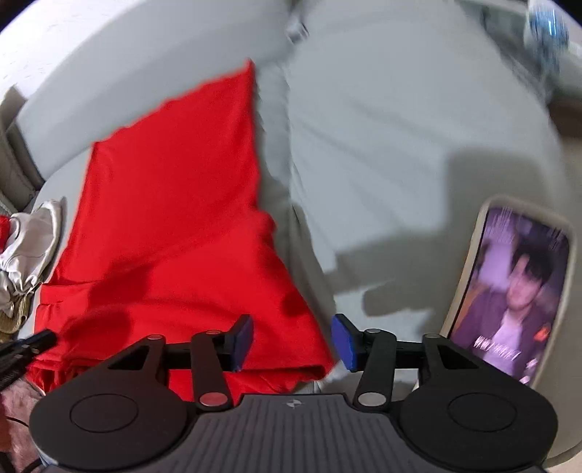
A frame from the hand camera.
point (511, 325) depth estimate: 12.6 cm
dist point (448, 88) to point (511, 325): 20.8 cm
depth at point (448, 88): 18.7 cm
point (322, 317) camera range: 20.9 cm
3D dist point (283, 74) to point (84, 312): 44.9 cm
point (322, 317)–point (200, 246) distance: 12.1 cm
point (200, 246) distance from lens: 23.0 cm
lens-to-point (84, 312) distance: 23.7 cm
